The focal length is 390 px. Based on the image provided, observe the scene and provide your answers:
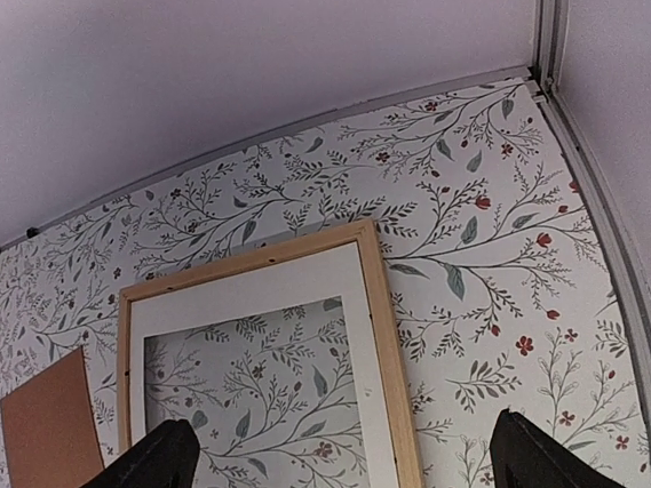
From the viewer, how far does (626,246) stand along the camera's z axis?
1.137 ft

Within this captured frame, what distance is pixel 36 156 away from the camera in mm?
499

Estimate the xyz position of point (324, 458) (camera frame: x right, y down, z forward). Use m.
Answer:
(-0.002, 0.202, 0.329)

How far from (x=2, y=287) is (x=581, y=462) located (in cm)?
95.9

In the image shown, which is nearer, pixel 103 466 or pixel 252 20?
pixel 252 20

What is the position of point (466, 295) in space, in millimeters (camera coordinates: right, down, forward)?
(132, 48, 348)

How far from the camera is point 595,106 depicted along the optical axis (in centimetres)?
35.6

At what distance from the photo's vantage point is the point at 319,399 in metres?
0.355

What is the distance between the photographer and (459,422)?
0.305 meters

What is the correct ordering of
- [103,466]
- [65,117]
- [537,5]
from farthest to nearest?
[65,117] > [103,466] > [537,5]

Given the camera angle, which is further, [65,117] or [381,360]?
[65,117]

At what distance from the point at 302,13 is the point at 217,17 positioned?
0.301 feet

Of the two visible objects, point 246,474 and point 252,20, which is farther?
point 252,20

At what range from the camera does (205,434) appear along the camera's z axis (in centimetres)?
37.7

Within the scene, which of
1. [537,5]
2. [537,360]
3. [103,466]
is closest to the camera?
[537,360]

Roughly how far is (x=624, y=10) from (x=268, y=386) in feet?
1.641

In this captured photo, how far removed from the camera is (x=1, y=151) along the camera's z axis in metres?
0.473

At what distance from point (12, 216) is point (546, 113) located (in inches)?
37.61

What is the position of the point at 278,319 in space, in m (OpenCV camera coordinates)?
(-0.049, 0.079, 0.402)

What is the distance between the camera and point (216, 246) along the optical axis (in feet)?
1.539

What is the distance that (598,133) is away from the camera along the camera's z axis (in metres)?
0.367

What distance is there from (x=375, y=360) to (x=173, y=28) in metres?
0.404

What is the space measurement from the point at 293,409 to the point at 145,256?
0.990 ft
